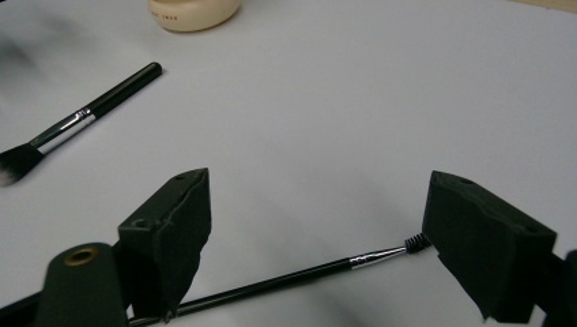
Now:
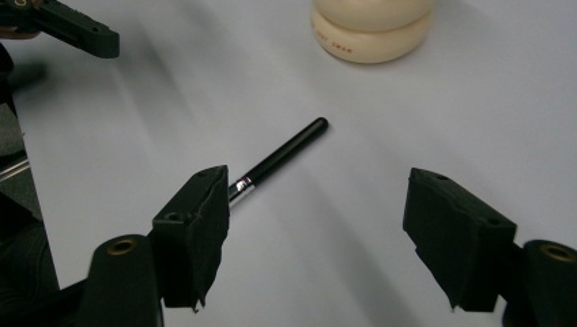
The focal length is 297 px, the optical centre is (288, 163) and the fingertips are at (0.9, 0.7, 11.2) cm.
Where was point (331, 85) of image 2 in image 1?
[168, 48]
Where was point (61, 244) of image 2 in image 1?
out of view
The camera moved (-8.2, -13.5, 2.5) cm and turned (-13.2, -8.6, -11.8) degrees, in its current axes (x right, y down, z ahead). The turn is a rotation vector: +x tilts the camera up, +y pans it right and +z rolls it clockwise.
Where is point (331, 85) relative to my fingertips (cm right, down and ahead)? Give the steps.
Same point in image 1: (168, 48)
Lens distortion: small
Corrected for the turn = (168, 48) rotated by (13.2, 8.6, 11.8) degrees = (240, -53)
Disparity in y = -53 − 85 = -138 px
Pixels from centre = -53 − 163 = -216 px
Depth = (focal length × move down − pixels from centre × move ahead) / disparity = (297 × (-13.5) − (-216) × 2.5) / (-138) = (-4009.5 − (-540)) / (-138) = -3469.5 / (-138) = 25.1 cm
Right of the camera = (x − centre x) × depth / focal length = (331 − 288) × 25.1 / 297 = 3.6 cm
Down from the camera = (y − centre y) × depth / focal length = (85 − 163) × 25.1 / 297 = -6.6 cm
Offset = (right, down, depth) − fingertips = (3.6, -6.6, 25.1) − (0.9, 0.7, 11.2) = (2.7, -7.3, 13.9) cm
Would the fingertips close on that exact spot? no
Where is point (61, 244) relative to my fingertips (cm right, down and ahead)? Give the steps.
Same point in image 1: out of view, so can't triangulate
Depth ≈ 21.9 cm
Right of the camera ≈ -16.9 cm
Down from the camera ≈ 6.1 cm
Offset = (right, down, depth) − fingertips = (-16.9, 6.1, 21.9) − (0.9, 0.7, 11.2) = (-17.8, 5.4, 10.7) cm
Would the fingertips close on that exact spot? no
